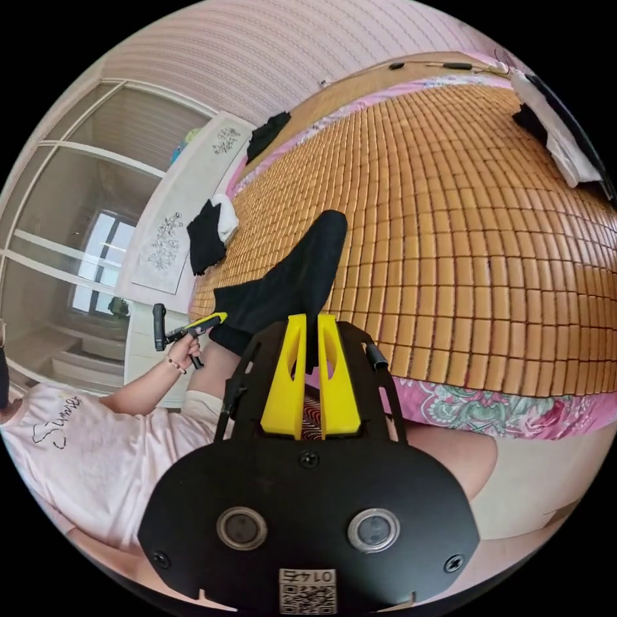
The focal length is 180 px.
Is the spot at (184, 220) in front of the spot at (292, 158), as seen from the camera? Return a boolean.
False
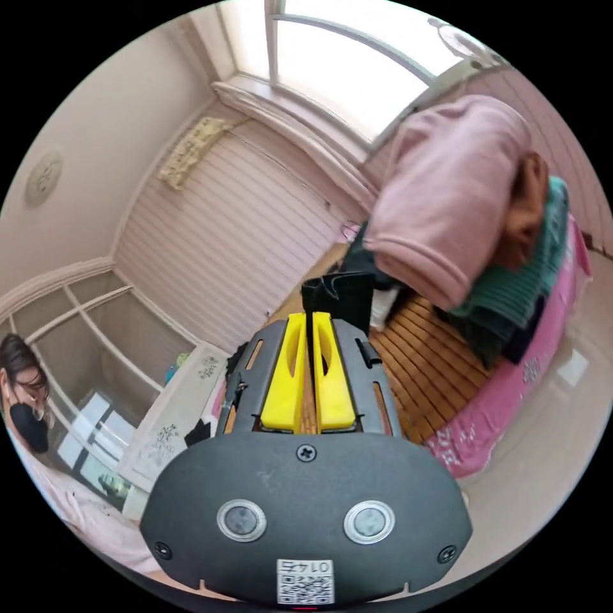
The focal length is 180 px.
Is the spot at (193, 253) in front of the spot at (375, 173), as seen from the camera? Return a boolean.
False
